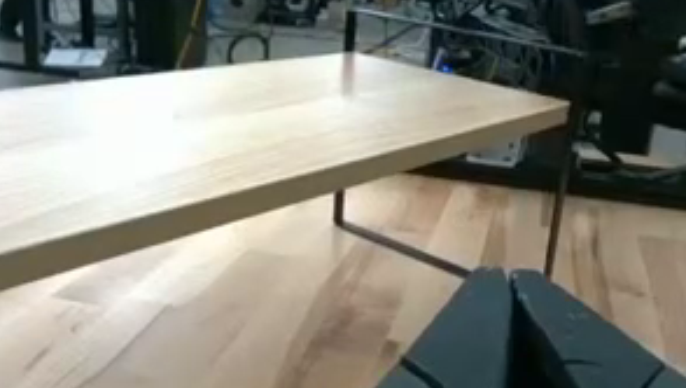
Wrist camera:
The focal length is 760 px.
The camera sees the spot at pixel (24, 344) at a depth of 432 mm.
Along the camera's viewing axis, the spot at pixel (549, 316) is 85 mm out.
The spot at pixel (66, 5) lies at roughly 3402 mm from the camera.
